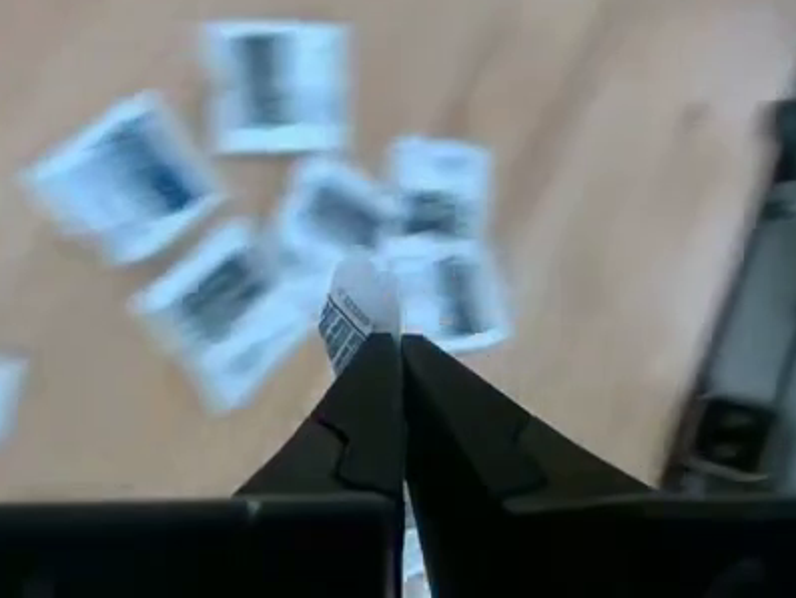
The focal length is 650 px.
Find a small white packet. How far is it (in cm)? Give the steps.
Location: (275, 59)
Opposite edges: (275, 22), (279, 152)
Apparent size = sqrt((279 - 275)^2 + (152 - 22)^2) = 130 px
True size ≈ 5.0 cm
Depth = focal length * true size / apparent size = 650 * 5.0 / 130 = 25.0 cm
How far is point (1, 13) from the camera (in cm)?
20.2
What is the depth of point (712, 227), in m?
0.398
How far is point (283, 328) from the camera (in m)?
0.247
